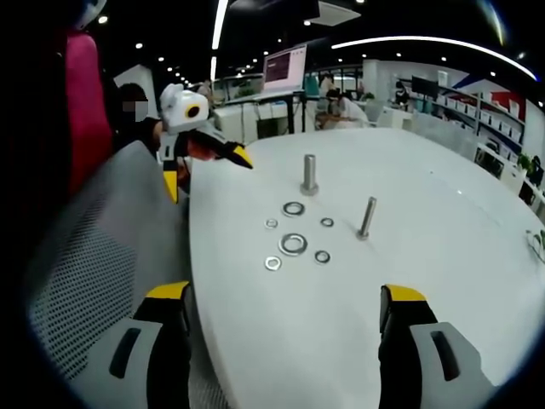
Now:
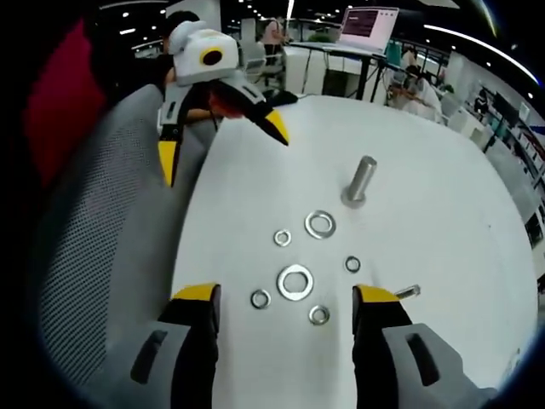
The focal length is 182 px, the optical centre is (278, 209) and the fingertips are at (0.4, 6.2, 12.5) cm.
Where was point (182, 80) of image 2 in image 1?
[172, 130]
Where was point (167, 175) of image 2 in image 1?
[173, 194]
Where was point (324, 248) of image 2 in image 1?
[302, 220]
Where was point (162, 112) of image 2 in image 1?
[160, 153]
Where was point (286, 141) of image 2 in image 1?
[251, 165]
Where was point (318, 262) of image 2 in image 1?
[302, 228]
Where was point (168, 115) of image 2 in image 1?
[166, 154]
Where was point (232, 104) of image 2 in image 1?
[207, 147]
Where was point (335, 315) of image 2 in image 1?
[332, 254]
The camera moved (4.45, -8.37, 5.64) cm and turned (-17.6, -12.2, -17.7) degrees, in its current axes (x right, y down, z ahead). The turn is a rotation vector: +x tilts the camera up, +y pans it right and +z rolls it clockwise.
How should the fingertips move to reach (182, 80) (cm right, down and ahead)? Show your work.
In image 1: (172, 130)
Lens distortion: too large to triangulate
Depth by eye ~ 13.4 cm
Right of the camera ~ -10.0 cm
Down from the camera ~ -13.4 cm
Offset = (right, down, depth) - fingertips = (-10.0, -13.4, 13.4) - (0.4, 6.2, 12.5) = (-10.4, -19.6, 0.9) cm
Between the fingers? no
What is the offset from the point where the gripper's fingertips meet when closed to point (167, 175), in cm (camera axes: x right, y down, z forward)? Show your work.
In image 1: (173, 194)
Lens distortion: significant, but it mostly cancels in the depth
With the camera's turn undone = (173, 194) rotated by (17.6, 12.2, 17.7) degrees = (230, 113)
Parallax in x = 230 - 167 = 63 px
Pixels from centre = 230 - 278 = -48 px
Depth = (focal length * move right - pixels from centre * move ahead) / parallax = (182 * 4.45 - (-48) * 5.64) / 63 = (809.9 - (-270.72)) / 63 = 1080.62 / 63 = 17.2 cm
Right of the camera ~ -12.4 cm
Down from the camera ~ -3.7 cm
Offset = (right, down, depth) - fingertips = (-12.4, -3.7, 17.2) - (0.4, 6.2, 12.5) = (-12.8, -9.9, 4.7) cm
Between the fingers? no
